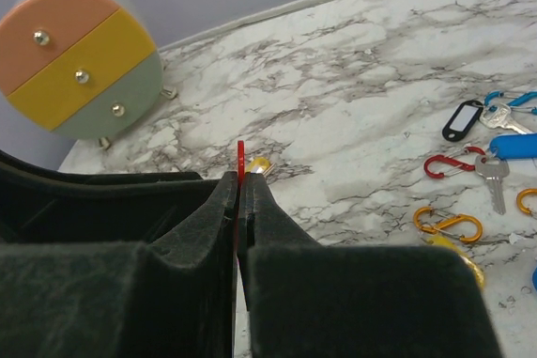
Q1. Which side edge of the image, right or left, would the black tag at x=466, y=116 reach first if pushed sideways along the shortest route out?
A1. right

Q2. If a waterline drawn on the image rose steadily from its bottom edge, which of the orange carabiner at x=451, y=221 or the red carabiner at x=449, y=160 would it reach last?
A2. the red carabiner

